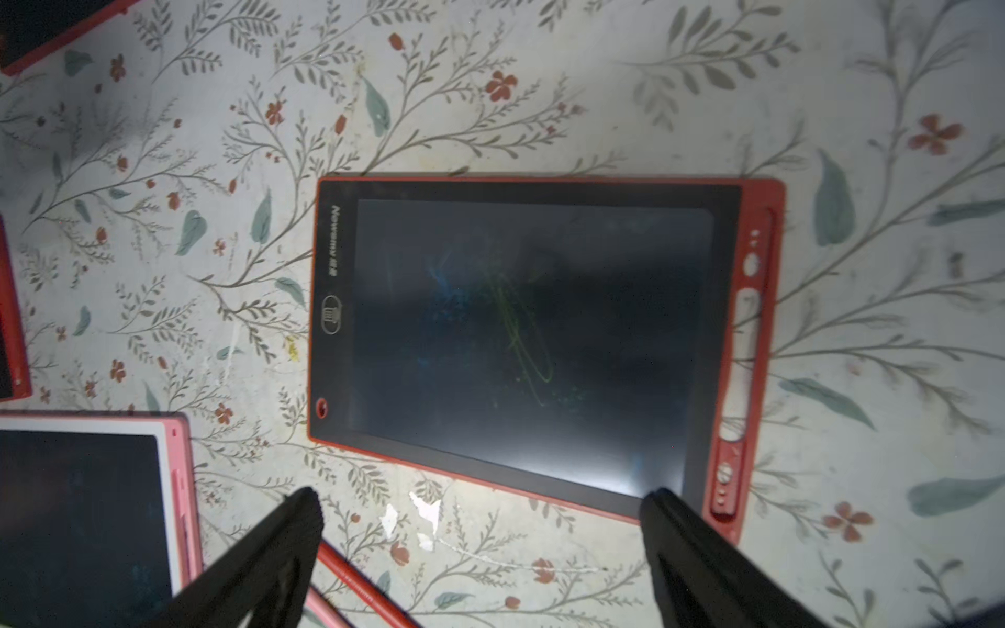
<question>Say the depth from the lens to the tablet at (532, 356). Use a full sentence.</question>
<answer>From the viewpoint of this photo, the tablet at (532, 356) is 17.2 centimeters away.</answer>
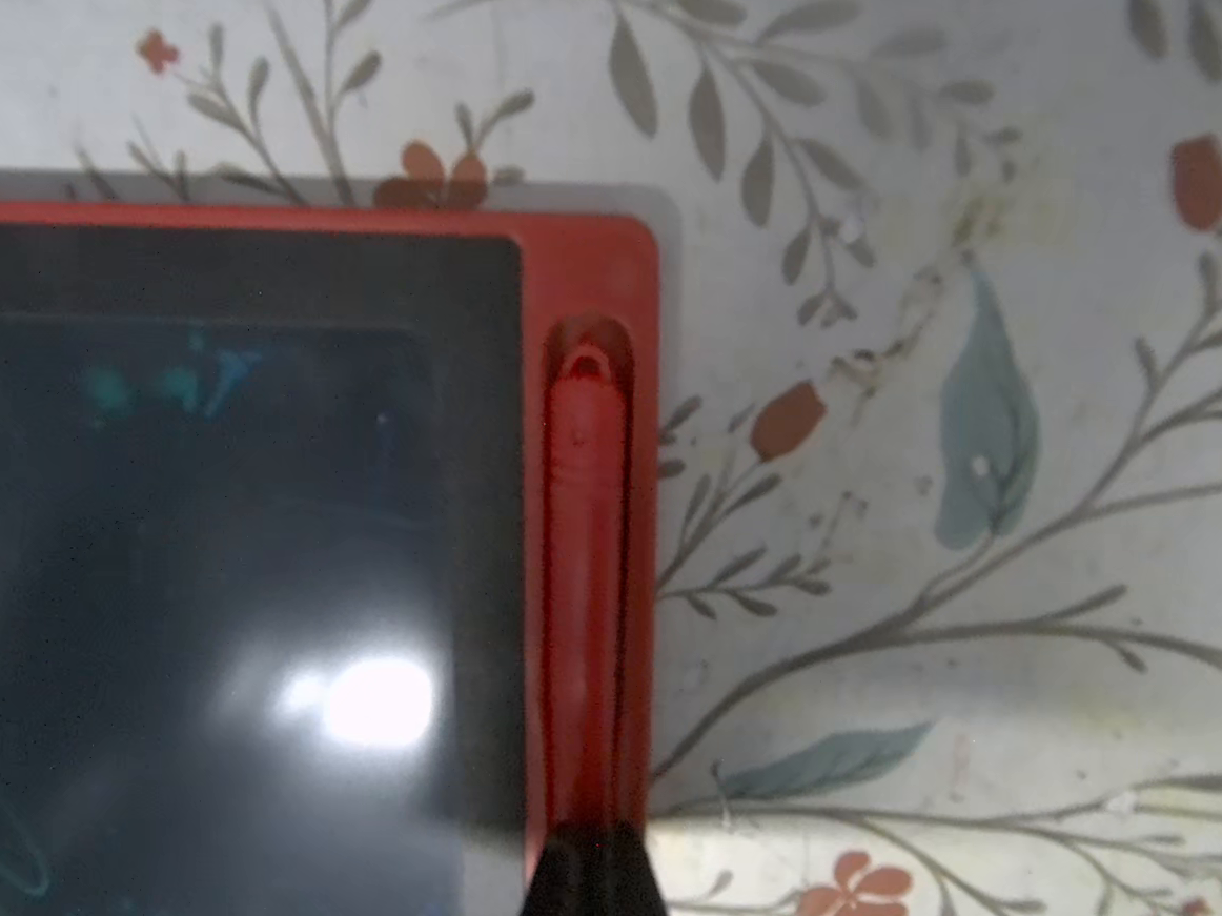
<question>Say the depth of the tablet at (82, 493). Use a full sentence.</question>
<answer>From the viewpoint of this photo, the tablet at (82, 493) is 8.6 centimeters away.</answer>
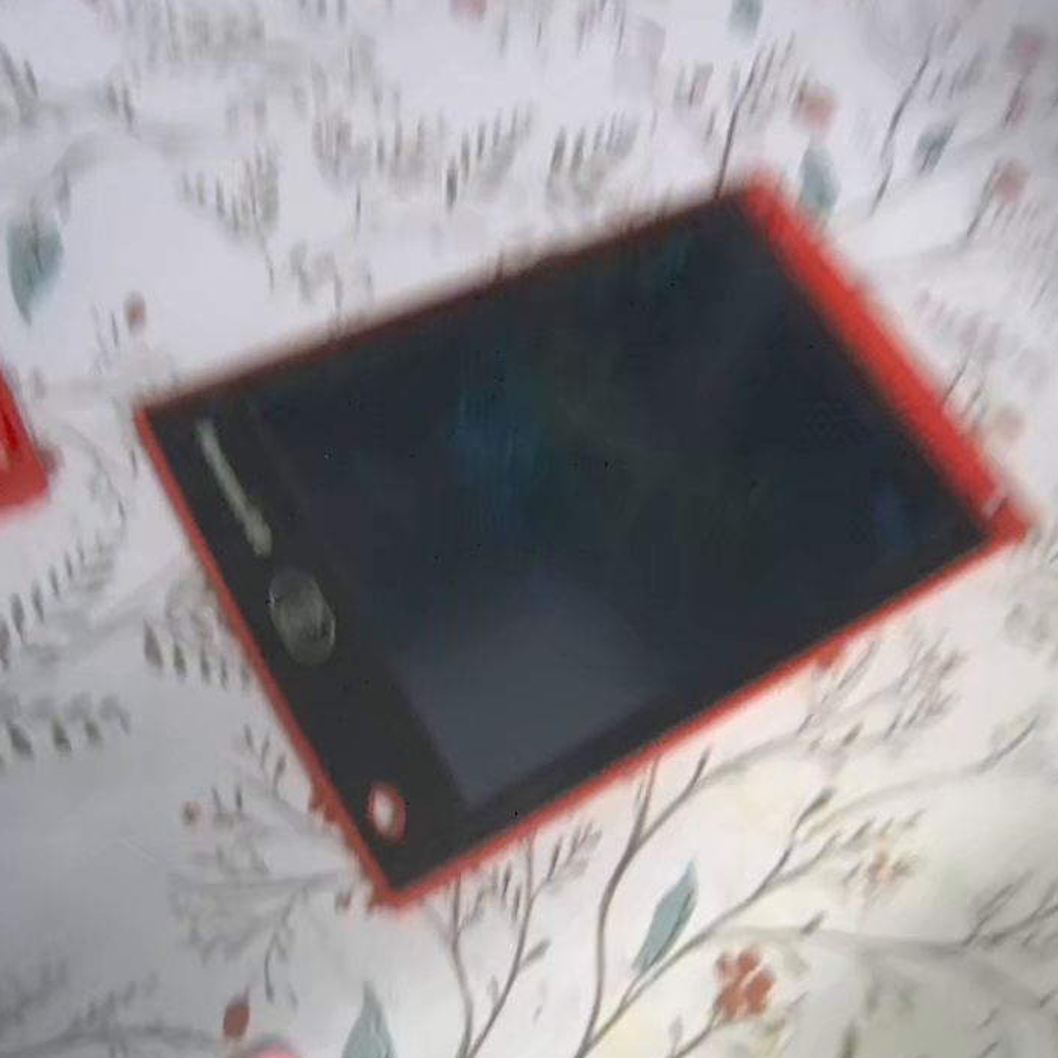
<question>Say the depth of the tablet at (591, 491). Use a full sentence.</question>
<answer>From the viewpoint of this photo, the tablet at (591, 491) is 28.6 centimeters away.</answer>
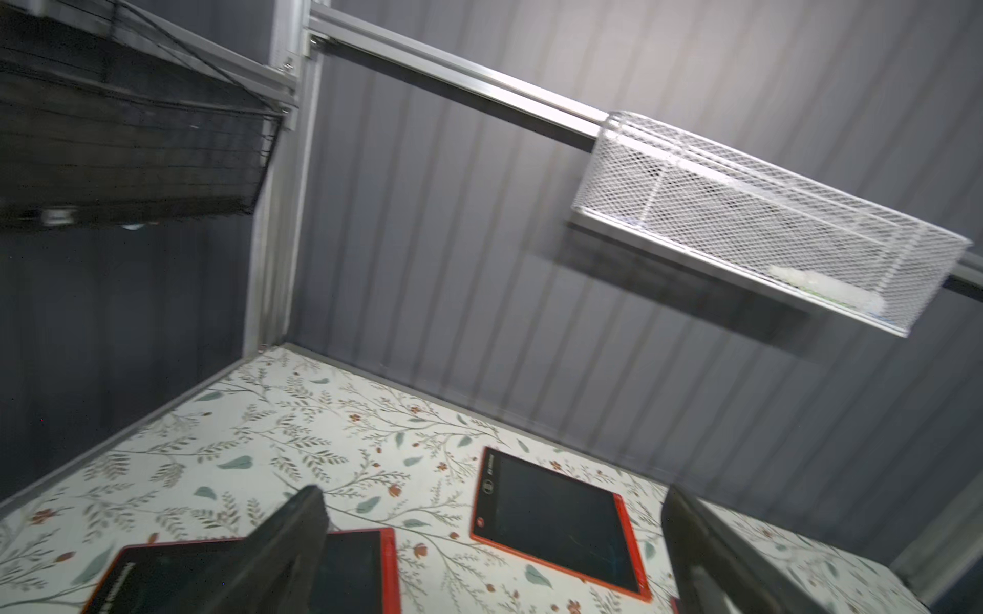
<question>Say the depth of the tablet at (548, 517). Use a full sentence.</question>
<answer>From the viewpoint of this photo, the tablet at (548, 517) is 45.0 centimeters away.</answer>
